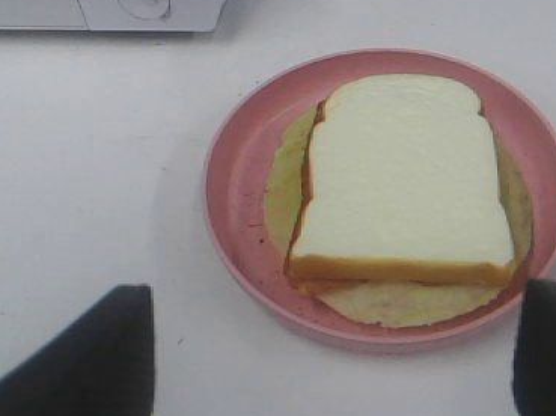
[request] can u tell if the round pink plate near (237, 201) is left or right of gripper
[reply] Confirmed: left.
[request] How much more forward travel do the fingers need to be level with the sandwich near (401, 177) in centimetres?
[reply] About 26.4 cm.
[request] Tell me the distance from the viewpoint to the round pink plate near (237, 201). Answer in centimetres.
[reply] About 44.1 cm.
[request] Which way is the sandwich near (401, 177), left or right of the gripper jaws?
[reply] Right, no doubt.
